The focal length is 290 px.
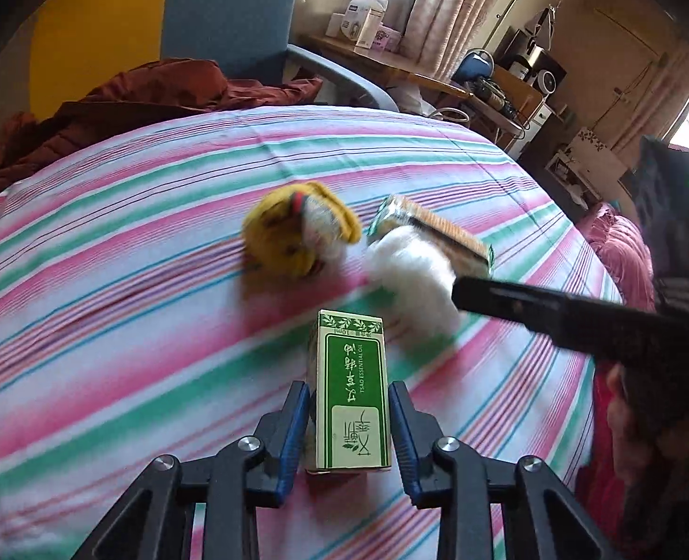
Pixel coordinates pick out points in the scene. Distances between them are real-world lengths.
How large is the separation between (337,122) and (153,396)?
0.352m

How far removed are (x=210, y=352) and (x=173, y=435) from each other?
0.047 m

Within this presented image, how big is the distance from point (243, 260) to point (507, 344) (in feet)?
0.654

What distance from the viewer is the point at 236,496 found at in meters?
0.051

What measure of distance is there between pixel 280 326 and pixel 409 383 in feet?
0.259

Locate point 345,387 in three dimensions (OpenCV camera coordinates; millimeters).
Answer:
(0, 43, 112)

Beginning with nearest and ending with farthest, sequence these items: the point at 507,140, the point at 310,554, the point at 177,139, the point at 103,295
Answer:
the point at 310,554
the point at 103,295
the point at 177,139
the point at 507,140

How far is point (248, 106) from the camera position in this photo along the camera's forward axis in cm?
31.2

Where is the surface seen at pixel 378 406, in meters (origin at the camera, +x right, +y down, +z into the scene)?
(0.014, 0.052, 0.110)

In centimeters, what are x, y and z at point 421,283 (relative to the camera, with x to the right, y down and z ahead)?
(4.3, 0.2, 15.8)

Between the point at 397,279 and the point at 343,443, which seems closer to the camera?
the point at 343,443

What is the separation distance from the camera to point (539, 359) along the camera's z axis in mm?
197

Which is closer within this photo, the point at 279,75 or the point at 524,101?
the point at 279,75

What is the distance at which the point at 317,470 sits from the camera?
9.1 cm

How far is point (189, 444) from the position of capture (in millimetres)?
102

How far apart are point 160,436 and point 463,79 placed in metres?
1.963

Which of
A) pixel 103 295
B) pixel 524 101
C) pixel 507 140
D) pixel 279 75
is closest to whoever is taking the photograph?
pixel 103 295

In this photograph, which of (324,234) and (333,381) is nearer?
(333,381)

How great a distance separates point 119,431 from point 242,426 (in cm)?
6.5

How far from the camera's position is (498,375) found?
0.572 ft

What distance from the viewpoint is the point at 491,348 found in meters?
0.187

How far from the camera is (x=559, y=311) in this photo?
0.077 metres

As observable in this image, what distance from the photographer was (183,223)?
0.174 m
